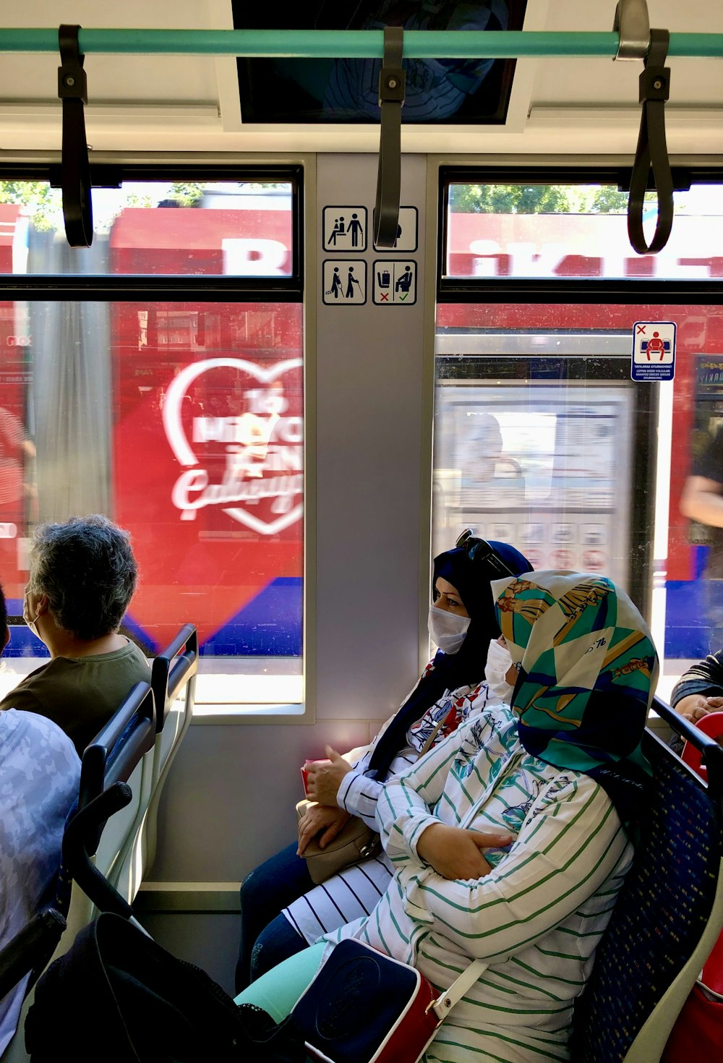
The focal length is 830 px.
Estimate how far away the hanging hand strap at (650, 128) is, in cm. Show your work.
Edge pixels: (650, 30), (650, 254)
True span ≈ 39.7 cm
Apparent span = 254 − 30 = 224 px
Depth = focal length × true span / apparent span = 830 × 39.7 / 224 = 147.1 cm
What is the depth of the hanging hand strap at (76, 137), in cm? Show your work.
Edge pixels: (70, 25), (78, 247)
True span ≈ 39.7 cm
Apparent span = √((78 − 70)² + (247 − 25)²) = 222 px
Depth = focal length × true span / apparent span = 830 × 39.7 / 222 = 148.4 cm
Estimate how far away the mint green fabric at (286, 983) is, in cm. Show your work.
Edge pixels: (250, 1005), (324, 942)
True span ≈ 19.2 cm
Apparent span = √((324 − 250)² + (1005 − 942)²) = 97 px
Depth = focal length × true span / apparent span = 830 × 19.2 / 97 = 164.3 cm
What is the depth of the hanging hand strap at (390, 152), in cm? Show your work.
Edge pixels: (394, 27), (384, 250)
True span ≈ 38.5 cm
Apparent span = √((394 − 384)² + (250 − 27)²) = 223 px
Depth = focal length × true span / apparent span = 830 × 38.5 / 223 = 143.3 cm
